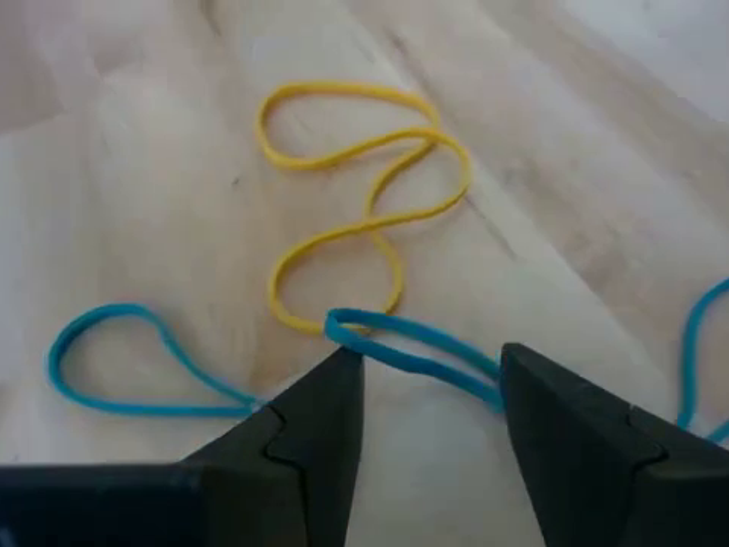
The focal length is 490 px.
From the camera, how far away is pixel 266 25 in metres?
0.183

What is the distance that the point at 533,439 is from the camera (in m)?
0.085

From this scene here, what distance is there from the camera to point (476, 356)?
0.383ft

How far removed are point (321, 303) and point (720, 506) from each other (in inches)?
3.75

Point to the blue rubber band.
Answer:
(409, 353)

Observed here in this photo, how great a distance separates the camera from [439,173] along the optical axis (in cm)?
14.4

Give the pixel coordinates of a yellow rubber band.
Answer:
(366, 227)

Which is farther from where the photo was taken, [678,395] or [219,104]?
[219,104]

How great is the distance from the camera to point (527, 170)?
143 mm

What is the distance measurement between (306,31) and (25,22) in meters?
0.108

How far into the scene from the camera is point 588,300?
122mm

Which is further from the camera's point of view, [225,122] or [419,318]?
[225,122]

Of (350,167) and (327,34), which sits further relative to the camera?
(327,34)

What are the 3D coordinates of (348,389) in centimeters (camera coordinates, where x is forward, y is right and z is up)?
(8.2, -0.3, -1.9)

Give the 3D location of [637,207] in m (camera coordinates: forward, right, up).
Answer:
(0.134, 0.077, 0.019)

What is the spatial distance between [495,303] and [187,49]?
0.142 meters

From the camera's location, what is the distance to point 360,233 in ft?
0.447

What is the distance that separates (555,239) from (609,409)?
6.8 centimetres

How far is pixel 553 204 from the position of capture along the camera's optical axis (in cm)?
13.7
